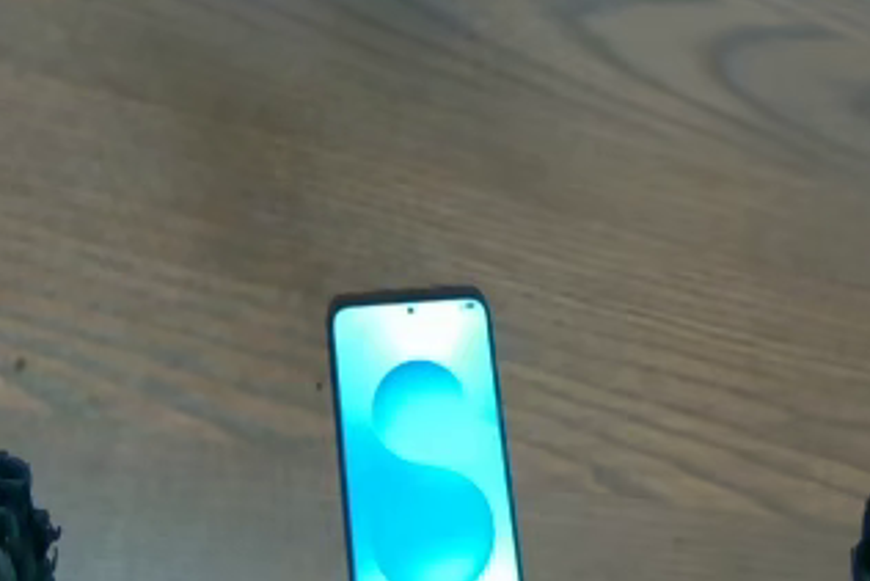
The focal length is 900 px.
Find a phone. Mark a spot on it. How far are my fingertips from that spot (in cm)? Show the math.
Where the fingertips would meet: pixel (450, 556), depth ~ 9.5 cm
Phone: pixel (436, 571), depth ~ 38.3 cm
Forward = object depth - fingertip depth = 38.3 - 9.5 = 28.8 cm
Right of the fingertips ~ -0.9 cm
Down from the fingertips ~ 10.8 cm
Total distance = sqrt(forward**2 + right**2 + down**2) = sqrt(28.8**2 + (-0.9)**2 + 10.8**2) = 30.8 cm
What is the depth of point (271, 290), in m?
0.401
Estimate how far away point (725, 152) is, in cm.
49.6
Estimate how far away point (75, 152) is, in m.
0.390
